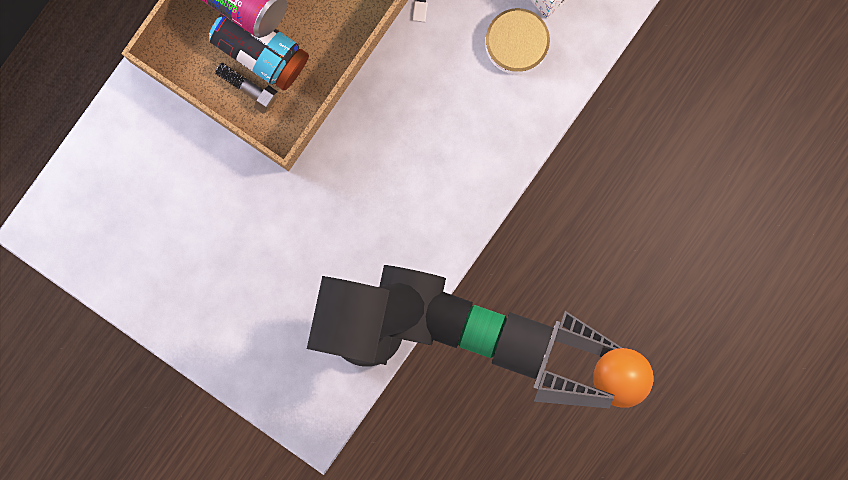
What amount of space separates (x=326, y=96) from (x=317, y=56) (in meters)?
0.055

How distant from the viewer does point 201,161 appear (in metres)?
2.783

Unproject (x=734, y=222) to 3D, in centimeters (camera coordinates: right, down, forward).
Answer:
(53.6, -3.0, 359.7)

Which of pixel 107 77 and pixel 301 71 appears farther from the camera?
pixel 107 77

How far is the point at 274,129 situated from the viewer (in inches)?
109.56

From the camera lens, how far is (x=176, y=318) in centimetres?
277.0

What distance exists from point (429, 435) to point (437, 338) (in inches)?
46.90

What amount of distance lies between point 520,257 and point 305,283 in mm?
882

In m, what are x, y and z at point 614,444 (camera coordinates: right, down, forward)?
(0.327, 0.351, 3.573)

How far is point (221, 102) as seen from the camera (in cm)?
278.5

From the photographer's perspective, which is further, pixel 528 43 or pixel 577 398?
pixel 528 43

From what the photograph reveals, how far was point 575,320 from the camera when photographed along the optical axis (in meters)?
2.445

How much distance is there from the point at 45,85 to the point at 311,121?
1039 mm

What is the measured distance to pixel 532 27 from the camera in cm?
276.0

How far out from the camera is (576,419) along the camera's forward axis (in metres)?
3.576

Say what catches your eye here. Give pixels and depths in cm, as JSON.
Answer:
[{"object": "jar", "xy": [261, 52], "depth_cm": 272.5}, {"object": "can", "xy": [517, 41], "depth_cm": 275.8}]

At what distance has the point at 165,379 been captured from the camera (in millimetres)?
3579

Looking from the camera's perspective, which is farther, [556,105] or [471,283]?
[471,283]
